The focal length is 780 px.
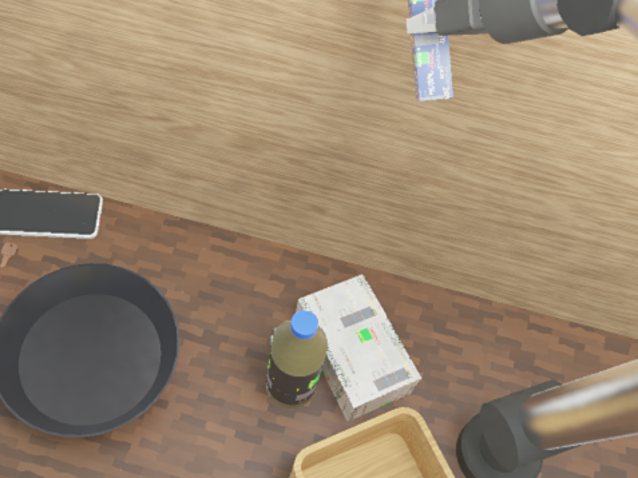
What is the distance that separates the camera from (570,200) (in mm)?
1312

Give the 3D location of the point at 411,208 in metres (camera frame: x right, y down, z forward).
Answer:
(0.169, -0.055, 1.439)

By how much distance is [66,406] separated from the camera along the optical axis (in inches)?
38.98

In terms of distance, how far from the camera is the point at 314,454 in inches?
36.78

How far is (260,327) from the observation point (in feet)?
3.542

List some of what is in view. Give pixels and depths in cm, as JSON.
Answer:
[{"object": "bottle", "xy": [296, 361], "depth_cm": 89.7}]

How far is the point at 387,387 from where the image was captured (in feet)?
3.258

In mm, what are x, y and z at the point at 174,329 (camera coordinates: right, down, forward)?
(-191, 119, 1021)

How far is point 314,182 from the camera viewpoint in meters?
1.439

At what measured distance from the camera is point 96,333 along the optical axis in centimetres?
104.5

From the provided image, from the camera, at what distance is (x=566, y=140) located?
119.3 cm
